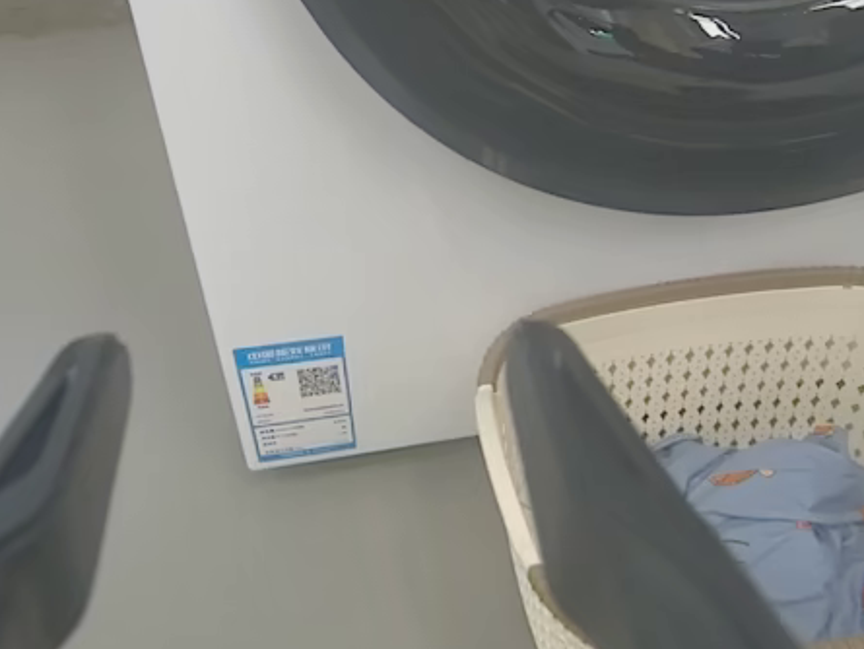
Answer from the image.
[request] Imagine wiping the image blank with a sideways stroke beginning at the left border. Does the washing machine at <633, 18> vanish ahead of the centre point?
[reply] No
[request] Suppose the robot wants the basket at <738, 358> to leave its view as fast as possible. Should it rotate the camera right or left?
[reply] Left
